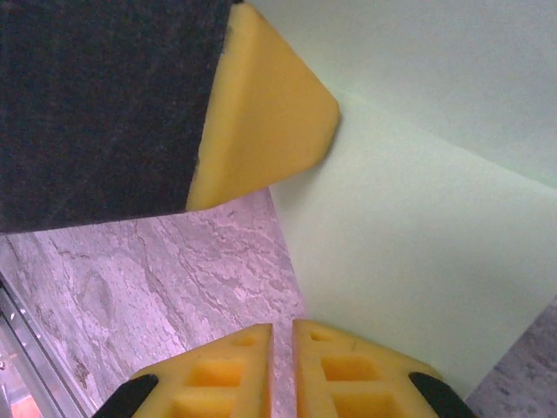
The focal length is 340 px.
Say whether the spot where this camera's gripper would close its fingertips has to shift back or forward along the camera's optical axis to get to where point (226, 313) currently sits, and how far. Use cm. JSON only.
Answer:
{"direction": "forward", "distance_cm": 2.5}

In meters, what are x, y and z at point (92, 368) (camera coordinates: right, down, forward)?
(-0.106, 0.090, 0.190)

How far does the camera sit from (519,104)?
0.206 ft

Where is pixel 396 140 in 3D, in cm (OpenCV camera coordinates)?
(2.6, -1.5, 7.6)

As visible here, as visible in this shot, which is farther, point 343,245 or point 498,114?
point 343,245

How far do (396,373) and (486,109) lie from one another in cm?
5.4

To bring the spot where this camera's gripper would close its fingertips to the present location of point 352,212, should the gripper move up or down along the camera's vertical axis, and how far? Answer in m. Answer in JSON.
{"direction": "up", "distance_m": 0.035}

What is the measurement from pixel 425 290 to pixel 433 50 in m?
0.052

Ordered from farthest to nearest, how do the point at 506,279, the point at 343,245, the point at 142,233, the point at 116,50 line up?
the point at 142,233 > the point at 343,245 > the point at 506,279 > the point at 116,50

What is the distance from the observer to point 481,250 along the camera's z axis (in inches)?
2.72

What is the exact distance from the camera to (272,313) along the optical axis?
0.105 m

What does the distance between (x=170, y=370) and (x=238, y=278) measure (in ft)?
0.155

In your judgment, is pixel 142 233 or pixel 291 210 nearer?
pixel 291 210

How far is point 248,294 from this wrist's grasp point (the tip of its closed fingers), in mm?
22

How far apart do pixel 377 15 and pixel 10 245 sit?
0.285 m

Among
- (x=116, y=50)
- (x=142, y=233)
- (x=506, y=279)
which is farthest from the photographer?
(x=142, y=233)

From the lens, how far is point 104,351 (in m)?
0.179

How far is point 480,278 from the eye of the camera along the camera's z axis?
70mm

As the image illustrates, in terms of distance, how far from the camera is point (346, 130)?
0.083 metres

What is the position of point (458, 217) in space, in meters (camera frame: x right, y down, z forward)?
(0.037, 0.002, 0.071)

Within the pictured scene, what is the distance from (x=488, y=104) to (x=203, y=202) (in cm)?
5.8

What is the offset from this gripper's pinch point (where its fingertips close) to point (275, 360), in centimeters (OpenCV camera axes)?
(-0.2, 1.3, 1.4)

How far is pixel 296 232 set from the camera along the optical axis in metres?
0.096

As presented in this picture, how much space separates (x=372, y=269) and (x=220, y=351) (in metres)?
0.040

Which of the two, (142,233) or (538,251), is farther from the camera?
(142,233)

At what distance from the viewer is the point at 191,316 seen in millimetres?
130

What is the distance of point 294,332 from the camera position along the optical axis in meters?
0.084
